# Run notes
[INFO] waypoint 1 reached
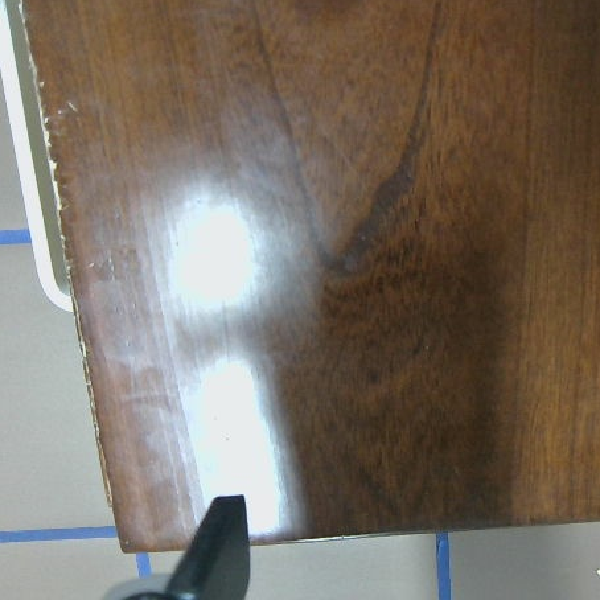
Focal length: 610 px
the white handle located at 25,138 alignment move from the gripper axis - 0.17m to the left; 0.11m up
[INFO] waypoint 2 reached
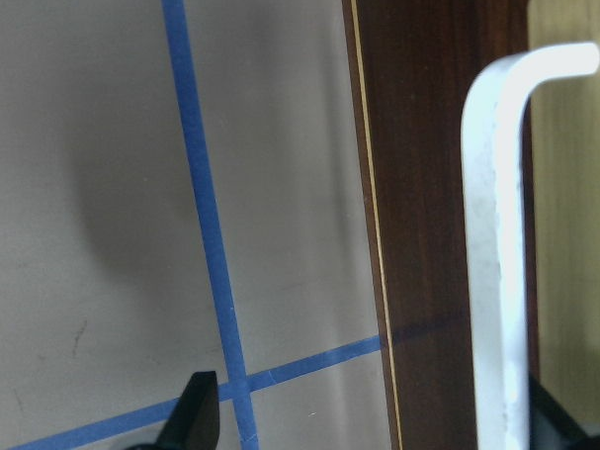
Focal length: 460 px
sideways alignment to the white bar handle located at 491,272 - 0.03m to the right
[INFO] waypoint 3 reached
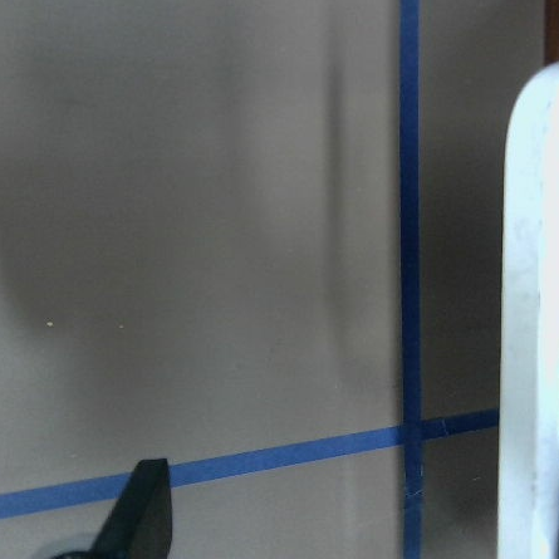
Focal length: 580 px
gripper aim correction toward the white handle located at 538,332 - 0.04m to the right; 0.05m up
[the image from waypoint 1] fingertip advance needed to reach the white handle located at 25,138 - 0.12m
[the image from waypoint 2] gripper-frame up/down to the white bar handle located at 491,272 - 0.05m up
